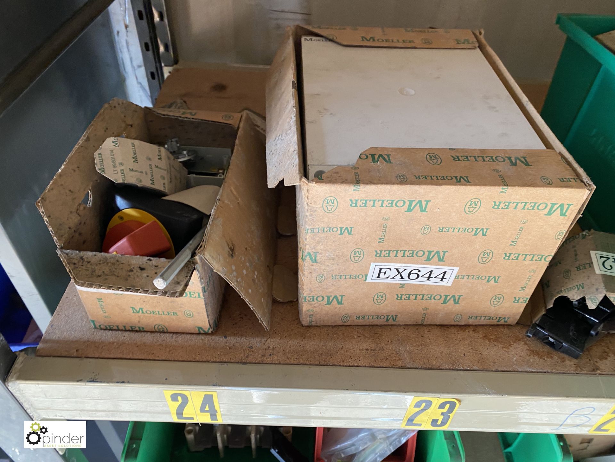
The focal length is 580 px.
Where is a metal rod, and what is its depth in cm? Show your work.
Pixel: (178, 261)
Edge pixels: (157, 287), (205, 226)
Size in the image = √((205 - 157)² + (287 - 226)²) = 78 px
Physical size ≈ 6.5 cm
Distance = focal length × physical size / size in the image = 580 × 6.5 / 78 = 48.3 cm
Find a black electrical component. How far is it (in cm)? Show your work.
Pixel: (159, 209)
Edge pixels: (114, 192), (200, 229)
Size in the image = √((200 - 114)² + (229 - 192)²) = 94 px
Physical size ≈ 8.9 cm
Distance = focal length × physical size / size in the image = 580 × 8.9 / 94 = 54.9 cm
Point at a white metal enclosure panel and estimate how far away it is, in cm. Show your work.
Pixel: (403, 103)
Edge pixels: (303, 93), (521, 112)
Size in the image = √((521 - 303)² + (112 - 93)²) = 219 px
Physical size ≈ 20.7 cm
Distance = focal length × physical size / size in the image = 580 × 20.7 / 219 = 54.8 cm
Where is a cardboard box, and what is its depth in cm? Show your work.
Pixel: (419, 208)
Edge pixels: (267, 149), (550, 257)
Size in the image = √((550 - 267)² + (257 - 149)²) = 303 px
Physical size ≈ 25.6 cm
Distance = focal length × physical size / size in the image = 580 × 25.6 / 303 = 49.0 cm
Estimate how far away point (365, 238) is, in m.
0.49
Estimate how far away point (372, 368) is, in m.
0.52
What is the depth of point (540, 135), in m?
0.52
